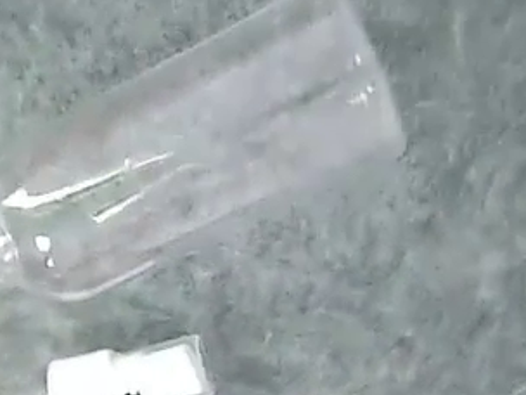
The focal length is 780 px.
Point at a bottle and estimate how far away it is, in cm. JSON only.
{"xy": [274, 103], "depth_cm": 20.0}
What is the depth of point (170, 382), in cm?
21.3
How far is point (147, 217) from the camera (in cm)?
20.9
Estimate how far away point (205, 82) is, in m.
0.20
